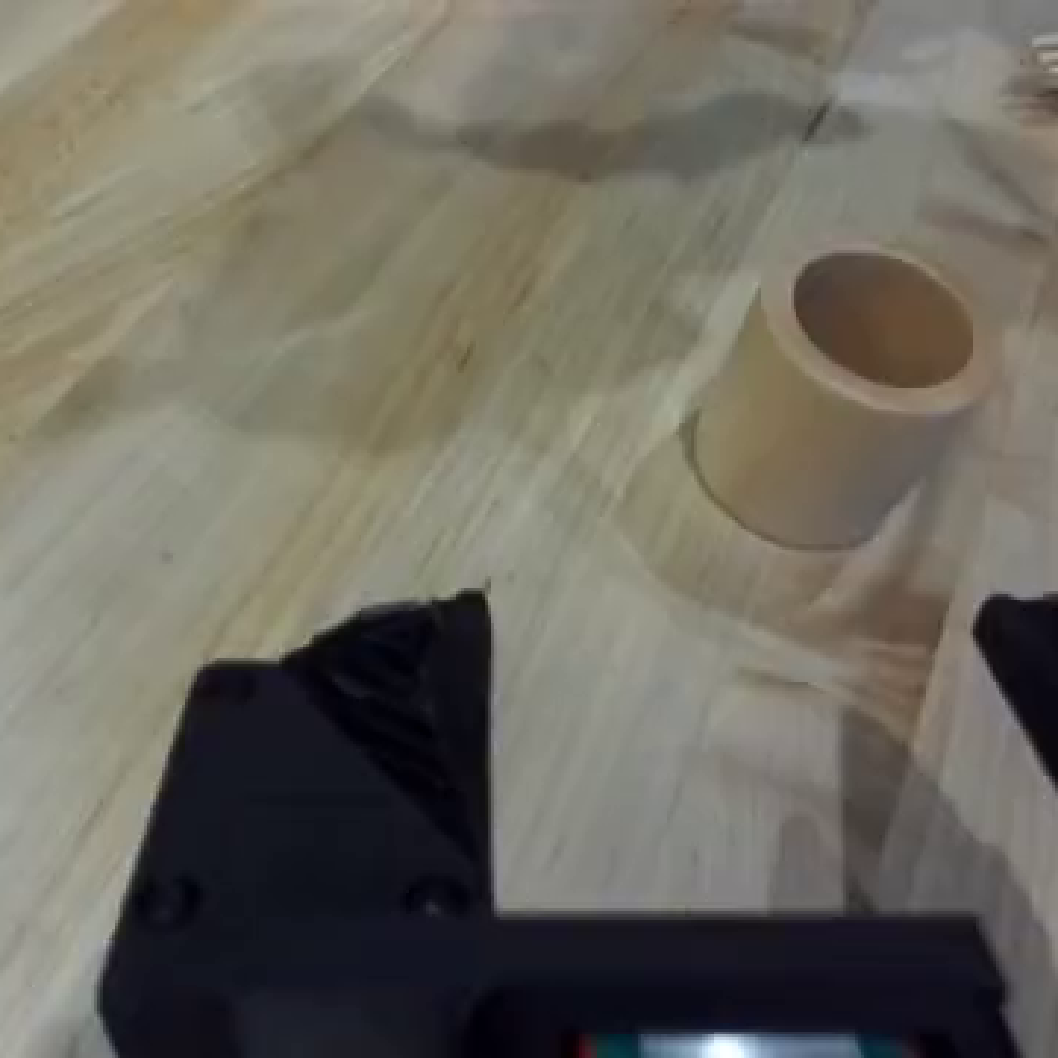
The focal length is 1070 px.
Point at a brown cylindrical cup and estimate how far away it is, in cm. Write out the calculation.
Position in the image: (800, 480)
Edge pixels: (740, 522), (924, 267)
Size in the image = √((924 - 740)² + (522 - 267)²) = 314 px
Actual size ≈ 7.7 cm
Depth = focal length × actual size / size in the image = 1070 × 7.7 / 314 = 26.2 cm
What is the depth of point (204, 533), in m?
0.264
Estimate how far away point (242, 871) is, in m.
0.095
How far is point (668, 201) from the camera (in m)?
0.352
